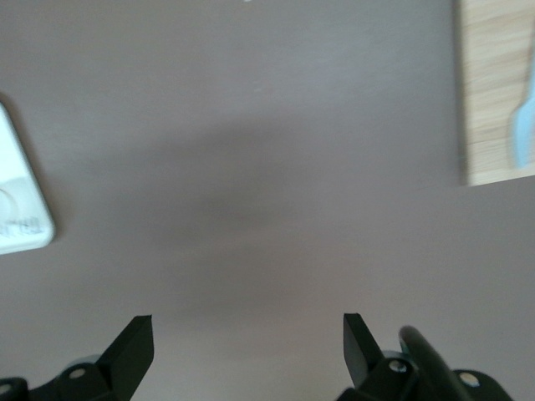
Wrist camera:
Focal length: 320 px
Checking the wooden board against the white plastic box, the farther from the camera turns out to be the white plastic box.
